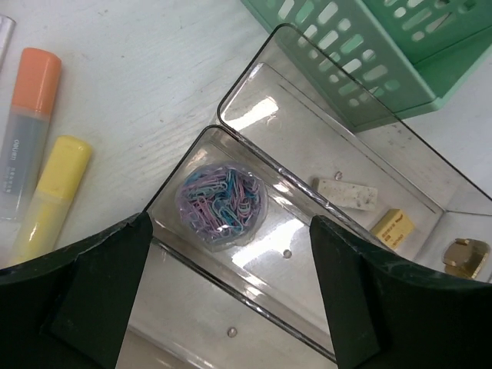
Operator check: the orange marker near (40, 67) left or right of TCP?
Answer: Left.
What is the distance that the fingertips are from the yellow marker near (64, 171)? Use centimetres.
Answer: 12.8 cm.
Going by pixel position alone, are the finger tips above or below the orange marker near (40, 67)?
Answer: Below.
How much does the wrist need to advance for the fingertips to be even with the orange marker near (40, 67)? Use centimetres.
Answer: 10.4 cm.
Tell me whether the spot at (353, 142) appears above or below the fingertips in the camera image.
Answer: Above.
